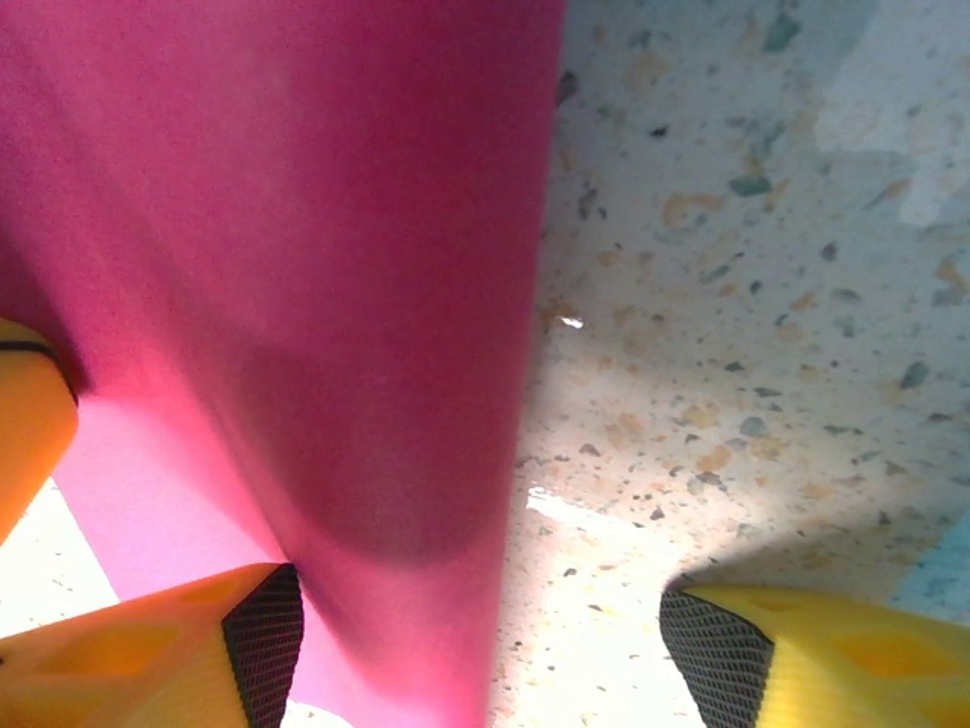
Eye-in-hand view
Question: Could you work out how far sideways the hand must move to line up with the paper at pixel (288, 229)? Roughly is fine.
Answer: Left: 2 cm.

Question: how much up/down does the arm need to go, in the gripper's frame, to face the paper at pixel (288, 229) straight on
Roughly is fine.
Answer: Up: 6 cm.

